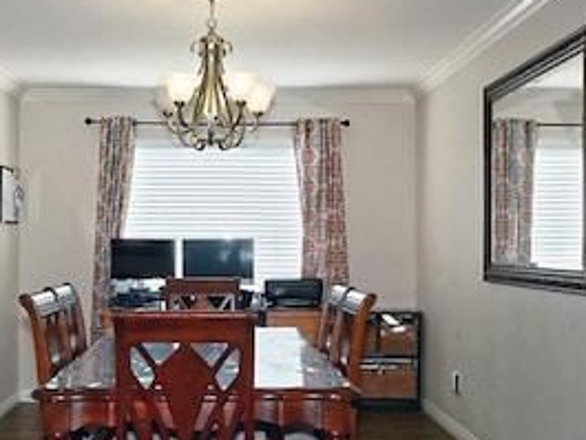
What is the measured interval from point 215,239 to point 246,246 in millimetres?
240

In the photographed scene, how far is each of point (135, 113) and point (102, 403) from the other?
4257 mm

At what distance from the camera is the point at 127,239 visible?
253 inches

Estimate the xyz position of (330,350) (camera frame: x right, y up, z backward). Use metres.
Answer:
(0.17, -0.60, -3.98)

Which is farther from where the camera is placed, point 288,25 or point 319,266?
point 319,266

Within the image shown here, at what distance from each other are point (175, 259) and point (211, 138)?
2.09 meters

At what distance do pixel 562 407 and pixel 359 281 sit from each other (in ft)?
9.74

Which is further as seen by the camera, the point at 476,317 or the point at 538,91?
the point at 476,317

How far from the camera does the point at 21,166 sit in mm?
6480

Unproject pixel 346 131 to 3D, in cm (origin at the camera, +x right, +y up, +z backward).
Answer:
(39, 67, -679)

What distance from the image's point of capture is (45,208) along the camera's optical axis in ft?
21.4

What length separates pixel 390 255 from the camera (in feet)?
22.3

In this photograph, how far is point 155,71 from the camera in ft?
19.3

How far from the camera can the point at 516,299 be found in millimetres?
4543

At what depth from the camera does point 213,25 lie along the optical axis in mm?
4360

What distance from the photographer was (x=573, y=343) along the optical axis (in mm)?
3797

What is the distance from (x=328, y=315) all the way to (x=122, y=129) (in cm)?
286

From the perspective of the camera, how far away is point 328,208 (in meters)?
6.68

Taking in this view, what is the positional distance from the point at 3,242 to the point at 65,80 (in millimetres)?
1242

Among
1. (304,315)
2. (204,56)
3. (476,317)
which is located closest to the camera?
(204,56)

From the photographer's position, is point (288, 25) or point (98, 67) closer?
point (288, 25)

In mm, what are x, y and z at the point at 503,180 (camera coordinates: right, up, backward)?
(1094, 204, -4730)

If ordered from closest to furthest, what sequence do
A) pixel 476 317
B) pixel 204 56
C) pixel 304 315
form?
1. pixel 204 56
2. pixel 476 317
3. pixel 304 315
